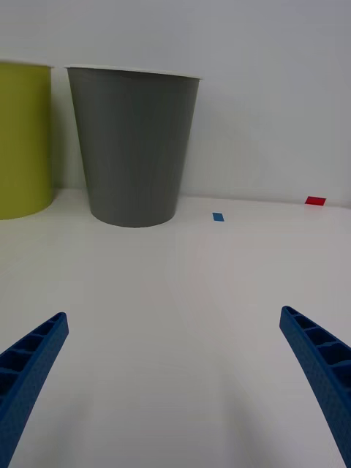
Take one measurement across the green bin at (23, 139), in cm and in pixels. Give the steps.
Actual size ≈ 22.7 cm
Opposite edges: (27, 63), (27, 216)
Apparent size = 216 − 63 = 153 px
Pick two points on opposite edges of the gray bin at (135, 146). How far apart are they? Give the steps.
Actual size ≈ 22.5 cm
Opposite edges: (119, 225), (133, 70)
Apparent size = √((133 − 119)² + (225 − 70)²) = 156 px
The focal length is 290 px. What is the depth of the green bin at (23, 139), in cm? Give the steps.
Distance = focal length × actual size / apparent size = 290 × 22.7 / 153 = 43.0 cm
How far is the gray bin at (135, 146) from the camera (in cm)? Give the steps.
Distance = focal length × actual size / apparent size = 290 × 22.5 / 156 = 41.8 cm
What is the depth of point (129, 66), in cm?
50.9
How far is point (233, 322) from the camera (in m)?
0.300
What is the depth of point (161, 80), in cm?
36.2
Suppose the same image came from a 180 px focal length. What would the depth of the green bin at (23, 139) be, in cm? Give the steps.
Distance = focal length × actual size / apparent size = 180 × 22.7 / 153 = 26.7 cm
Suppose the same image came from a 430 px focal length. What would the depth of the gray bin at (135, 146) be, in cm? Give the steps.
Distance = focal length × actual size / apparent size = 430 × 22.5 / 156 = 62.0 cm
